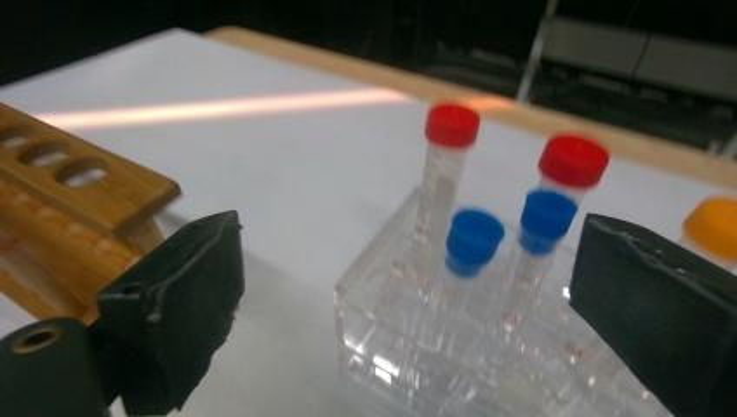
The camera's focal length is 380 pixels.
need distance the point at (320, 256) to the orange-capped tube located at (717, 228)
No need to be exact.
8 inches
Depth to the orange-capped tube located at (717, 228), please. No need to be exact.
5 inches
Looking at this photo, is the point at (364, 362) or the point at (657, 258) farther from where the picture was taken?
the point at (364, 362)
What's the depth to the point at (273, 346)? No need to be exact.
8 inches
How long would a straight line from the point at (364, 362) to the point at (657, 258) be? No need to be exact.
6 inches
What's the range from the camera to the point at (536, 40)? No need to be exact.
58 inches
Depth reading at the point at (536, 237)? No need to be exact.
5 inches
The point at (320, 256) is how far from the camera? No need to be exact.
10 inches
